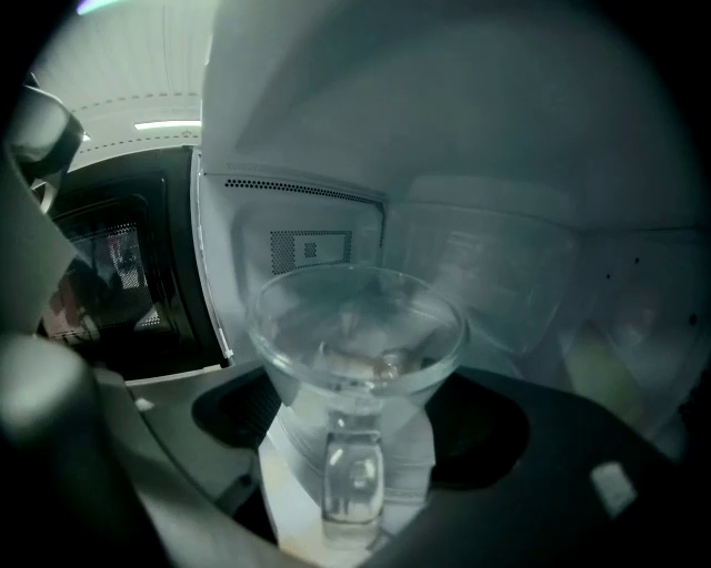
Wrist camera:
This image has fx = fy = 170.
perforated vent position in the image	column 303, row 246
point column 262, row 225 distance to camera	16 cm
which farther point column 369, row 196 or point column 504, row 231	Point column 369, row 196
